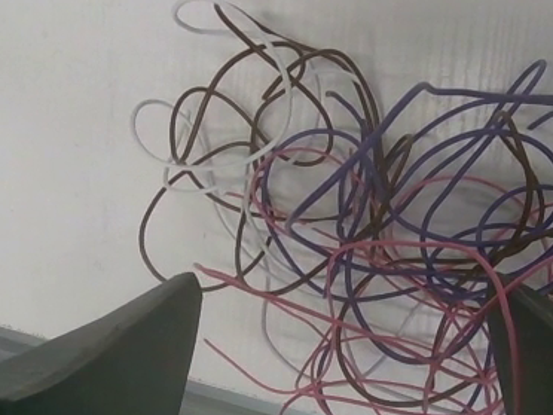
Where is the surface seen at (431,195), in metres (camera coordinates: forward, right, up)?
(0.216, 0.059, 0.005)

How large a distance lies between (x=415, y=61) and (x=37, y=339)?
244 millimetres

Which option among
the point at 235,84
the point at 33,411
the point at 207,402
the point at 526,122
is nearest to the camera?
the point at 33,411

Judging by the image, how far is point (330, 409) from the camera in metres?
0.252

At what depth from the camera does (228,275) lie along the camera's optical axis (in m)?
0.263

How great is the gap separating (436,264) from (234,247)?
0.297ft

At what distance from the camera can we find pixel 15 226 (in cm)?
31.6

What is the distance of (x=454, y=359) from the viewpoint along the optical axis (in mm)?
222

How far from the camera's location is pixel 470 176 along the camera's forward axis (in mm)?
209

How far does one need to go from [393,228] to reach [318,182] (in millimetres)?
36

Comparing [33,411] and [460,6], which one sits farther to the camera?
[460,6]

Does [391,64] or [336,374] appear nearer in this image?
[391,64]

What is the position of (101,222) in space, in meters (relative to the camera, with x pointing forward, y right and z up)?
(0.290, -0.083, -0.007)

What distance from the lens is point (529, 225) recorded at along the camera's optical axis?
0.201 meters

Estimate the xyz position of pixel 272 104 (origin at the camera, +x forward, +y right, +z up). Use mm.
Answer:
(241, -1, 42)

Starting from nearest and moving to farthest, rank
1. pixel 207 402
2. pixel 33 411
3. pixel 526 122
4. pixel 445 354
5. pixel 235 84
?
pixel 33 411, pixel 526 122, pixel 445 354, pixel 235 84, pixel 207 402

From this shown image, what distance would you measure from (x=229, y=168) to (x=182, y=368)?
0.129 metres

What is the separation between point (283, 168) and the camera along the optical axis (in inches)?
9.56

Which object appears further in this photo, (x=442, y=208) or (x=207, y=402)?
(x=207, y=402)

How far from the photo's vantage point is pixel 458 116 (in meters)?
0.208

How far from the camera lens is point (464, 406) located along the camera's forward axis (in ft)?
0.736

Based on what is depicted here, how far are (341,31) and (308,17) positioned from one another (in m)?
0.015

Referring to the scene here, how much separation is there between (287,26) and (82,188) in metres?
0.130
